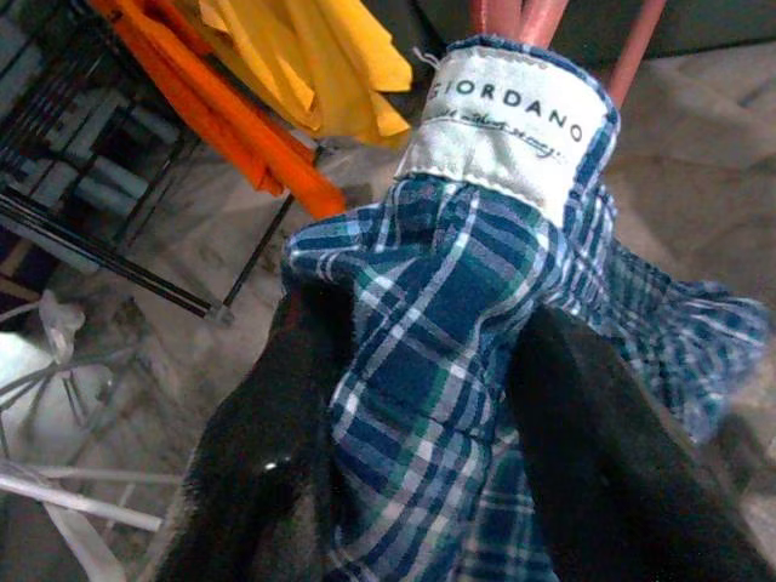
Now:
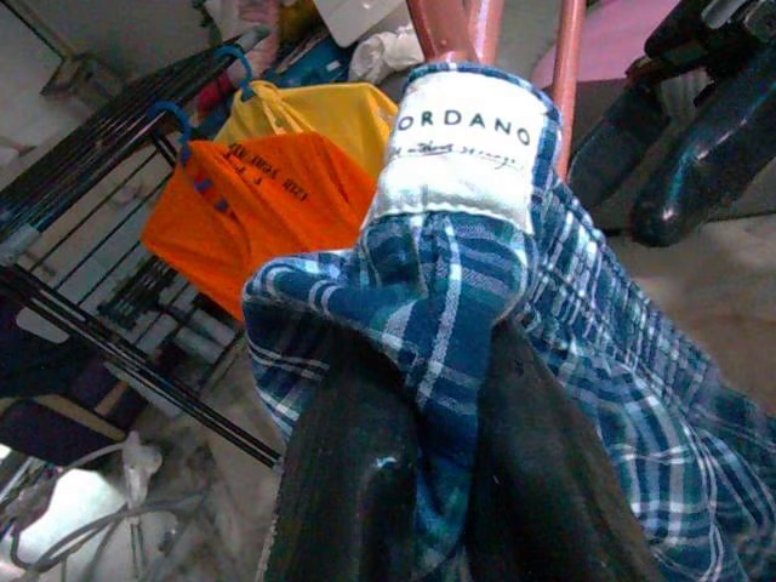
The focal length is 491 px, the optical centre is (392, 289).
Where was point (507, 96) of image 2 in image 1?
moved
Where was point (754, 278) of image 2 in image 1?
[686, 115]
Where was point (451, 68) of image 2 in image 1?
moved
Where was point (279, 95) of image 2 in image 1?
out of view
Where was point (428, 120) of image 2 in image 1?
moved
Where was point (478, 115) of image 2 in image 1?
moved
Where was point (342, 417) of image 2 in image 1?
on the gripper
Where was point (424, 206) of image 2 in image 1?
moved
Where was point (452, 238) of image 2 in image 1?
moved
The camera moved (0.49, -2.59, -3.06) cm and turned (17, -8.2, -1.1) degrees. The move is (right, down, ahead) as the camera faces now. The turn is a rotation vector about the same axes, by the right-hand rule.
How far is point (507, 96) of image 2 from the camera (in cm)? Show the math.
Match in image 1: it moved, so can't triangulate
Estimated depth ≈ 7.6 cm
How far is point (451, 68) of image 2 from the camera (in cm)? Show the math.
Match in image 1: it moved, so can't triangulate
Estimated depth ≈ 7.6 cm
